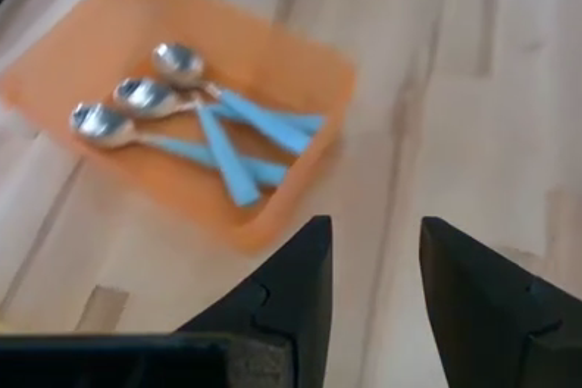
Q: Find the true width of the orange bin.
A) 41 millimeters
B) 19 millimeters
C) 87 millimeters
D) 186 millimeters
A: D)
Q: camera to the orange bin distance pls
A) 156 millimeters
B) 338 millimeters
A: B)
